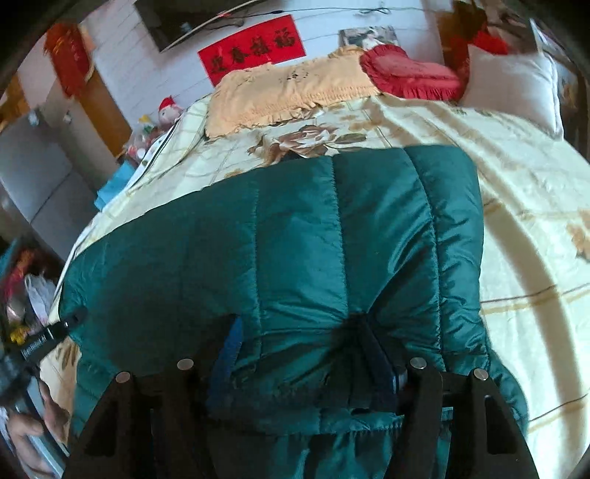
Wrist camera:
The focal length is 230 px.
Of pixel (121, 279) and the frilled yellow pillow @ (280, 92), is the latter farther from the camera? Yep
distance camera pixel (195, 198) 16 cm
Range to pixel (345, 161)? 14 cm
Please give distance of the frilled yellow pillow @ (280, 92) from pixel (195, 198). 72 cm
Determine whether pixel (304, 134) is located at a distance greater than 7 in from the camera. Yep
